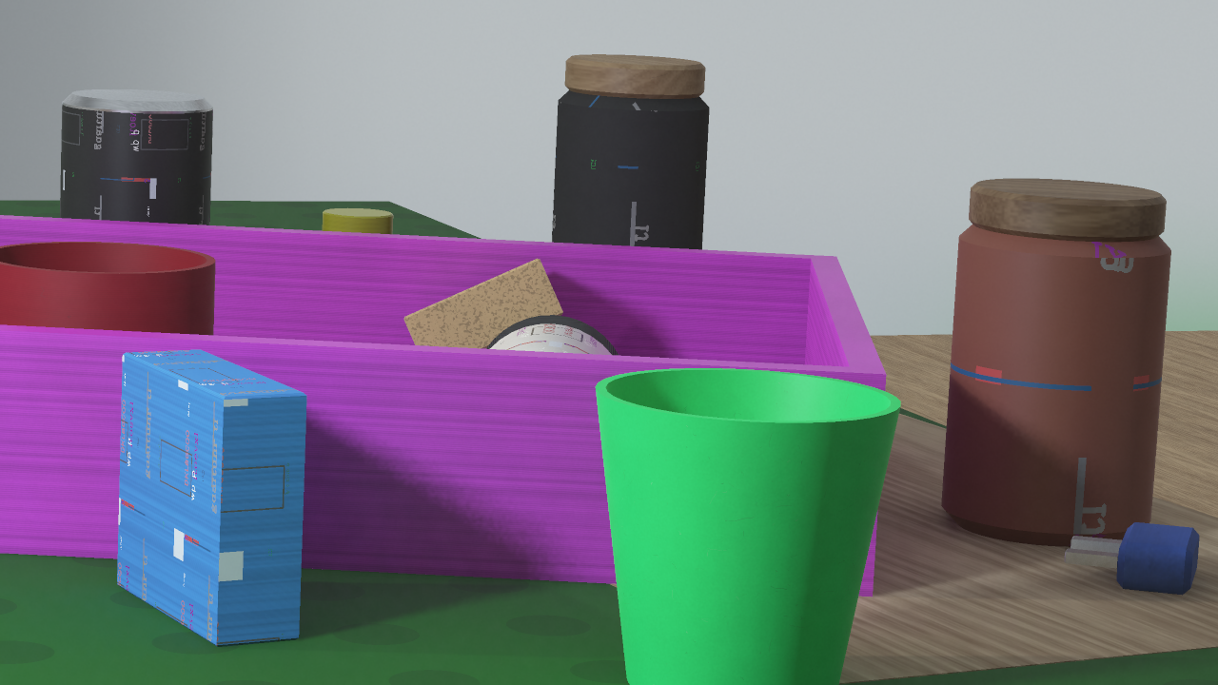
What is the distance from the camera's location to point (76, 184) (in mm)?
1393

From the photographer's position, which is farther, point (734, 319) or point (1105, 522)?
point (734, 319)

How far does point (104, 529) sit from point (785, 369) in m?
0.232

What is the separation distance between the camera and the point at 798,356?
1.339 meters

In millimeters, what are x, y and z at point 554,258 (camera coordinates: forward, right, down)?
(1334, -23, -35)

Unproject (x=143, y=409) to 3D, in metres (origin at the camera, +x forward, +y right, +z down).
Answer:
(0.999, -0.146, 0.021)

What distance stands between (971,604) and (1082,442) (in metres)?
0.110

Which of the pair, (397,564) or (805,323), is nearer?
(397,564)

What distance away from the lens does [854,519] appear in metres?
0.908

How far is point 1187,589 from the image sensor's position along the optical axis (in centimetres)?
108.0

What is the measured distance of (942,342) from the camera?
6.270 metres

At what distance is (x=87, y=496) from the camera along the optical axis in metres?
1.058

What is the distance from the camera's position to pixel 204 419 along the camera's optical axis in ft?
3.137

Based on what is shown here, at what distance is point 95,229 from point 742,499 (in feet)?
1.702

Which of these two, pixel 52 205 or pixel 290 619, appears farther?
pixel 52 205

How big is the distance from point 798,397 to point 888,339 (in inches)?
210.35

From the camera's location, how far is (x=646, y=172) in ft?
4.655
